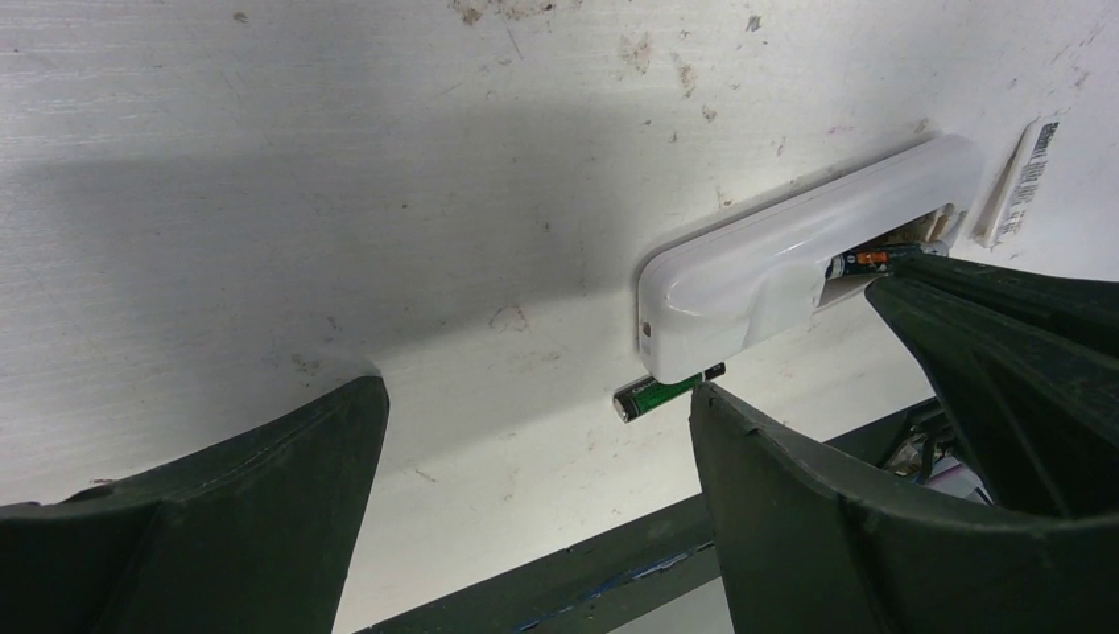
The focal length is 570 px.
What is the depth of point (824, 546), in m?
0.074
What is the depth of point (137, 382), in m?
0.120
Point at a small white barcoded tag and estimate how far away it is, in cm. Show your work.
Location: (1031, 157)
Edges: (996, 244), (1048, 118)
Size in pixels = sqrt((1048 - 996)**2 + (244 - 118)**2) = 136 px
True size ~ 5.6 cm
Distance from the camera = focal length * true size / size in pixels = 570 * 5.6 / 136 = 23.5 cm
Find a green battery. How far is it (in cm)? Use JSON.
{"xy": [643, 395], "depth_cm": 20.3}
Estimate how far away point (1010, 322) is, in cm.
14.3
